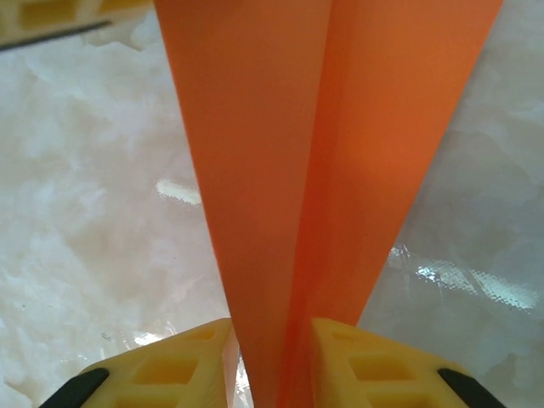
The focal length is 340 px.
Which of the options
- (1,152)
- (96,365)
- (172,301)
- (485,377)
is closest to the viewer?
(96,365)

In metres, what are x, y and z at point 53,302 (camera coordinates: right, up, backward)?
(-0.109, -0.047, -0.166)

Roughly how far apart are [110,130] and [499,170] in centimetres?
17.6

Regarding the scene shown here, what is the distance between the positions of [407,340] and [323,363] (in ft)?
0.250

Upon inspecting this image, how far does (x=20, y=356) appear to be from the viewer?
0.167 m

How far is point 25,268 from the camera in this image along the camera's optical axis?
17.1 centimetres

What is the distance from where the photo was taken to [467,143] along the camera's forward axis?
0.132 m

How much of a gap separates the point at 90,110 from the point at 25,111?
41 mm

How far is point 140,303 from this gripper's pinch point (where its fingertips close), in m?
0.088

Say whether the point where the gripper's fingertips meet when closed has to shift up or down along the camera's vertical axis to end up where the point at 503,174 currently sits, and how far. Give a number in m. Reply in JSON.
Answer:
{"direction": "up", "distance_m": 0.048}

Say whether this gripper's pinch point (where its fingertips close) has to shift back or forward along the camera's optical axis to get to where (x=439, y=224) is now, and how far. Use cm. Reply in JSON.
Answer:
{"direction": "forward", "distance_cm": 3.8}

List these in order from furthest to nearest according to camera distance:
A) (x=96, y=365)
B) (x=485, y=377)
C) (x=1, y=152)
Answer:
(x=1, y=152) > (x=485, y=377) > (x=96, y=365)

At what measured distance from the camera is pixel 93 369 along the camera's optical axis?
0.064m

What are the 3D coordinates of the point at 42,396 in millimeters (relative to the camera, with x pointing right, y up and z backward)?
(-113, -93, -162)

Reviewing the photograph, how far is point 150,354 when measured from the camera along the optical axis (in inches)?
2.75

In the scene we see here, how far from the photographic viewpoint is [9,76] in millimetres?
184

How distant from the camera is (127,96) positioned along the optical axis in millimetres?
167

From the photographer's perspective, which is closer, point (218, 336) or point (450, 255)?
point (218, 336)

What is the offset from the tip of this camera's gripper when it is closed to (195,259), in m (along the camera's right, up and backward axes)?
(-0.035, 0.012, -0.058)

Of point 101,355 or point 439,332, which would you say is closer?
point 439,332

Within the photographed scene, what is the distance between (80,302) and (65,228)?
38 mm

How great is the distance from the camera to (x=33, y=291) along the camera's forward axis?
0.553 feet

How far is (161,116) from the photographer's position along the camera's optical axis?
6.37 inches

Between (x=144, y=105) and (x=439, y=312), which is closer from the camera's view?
(x=439, y=312)

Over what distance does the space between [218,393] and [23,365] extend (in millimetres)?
158

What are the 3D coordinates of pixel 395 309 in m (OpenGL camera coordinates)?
(0.049, -0.040, -0.132)

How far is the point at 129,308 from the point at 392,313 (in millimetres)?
118
